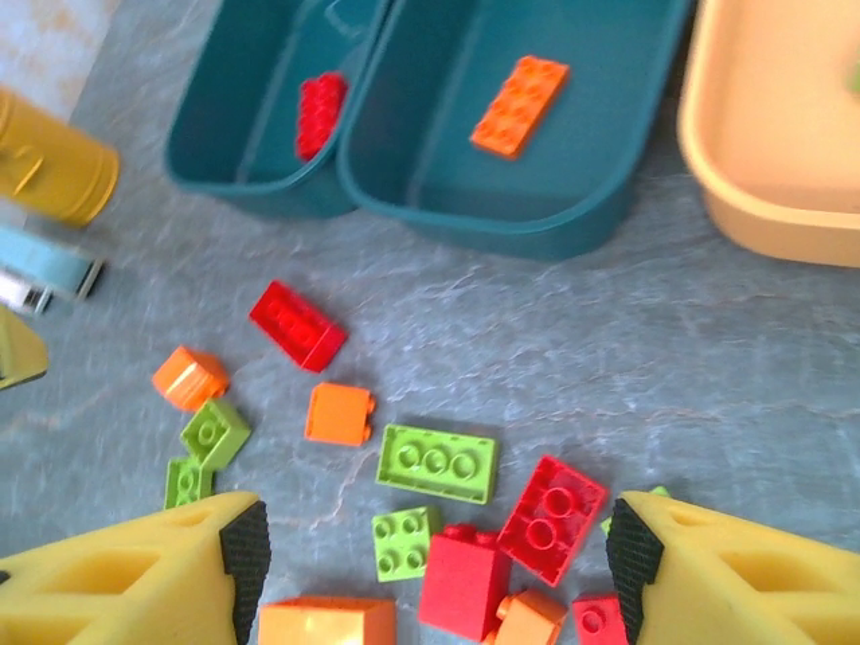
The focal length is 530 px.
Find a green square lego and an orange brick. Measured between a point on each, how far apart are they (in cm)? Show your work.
Green square lego: pixel (217, 433), depth: about 33.6 cm
Orange brick: pixel (527, 94), depth: about 31.5 cm
Gap in the image plane: about 28.6 cm
Depth gap = 33.6 - 31.5 = 2.1 cm
Distance = sqrt(gap in the image plane^2 + depth gap^2) = sqrt(28.6^2 + 2.1^2) = 28.7 cm
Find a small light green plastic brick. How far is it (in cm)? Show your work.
Pixel: (446, 464)
Opposite edges: (433, 494), (443, 433)
Span in pixels = sqrt((443 - 433)^2 + (494 - 433)^2) = 62 px
Actual span: about 3.2 cm
Distance from the camera = focal length * actual span / span in pixels = 530 * 3.2 / 62 = 27.4 cm
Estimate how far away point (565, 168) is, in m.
0.304
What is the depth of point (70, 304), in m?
0.484
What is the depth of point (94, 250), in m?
0.494
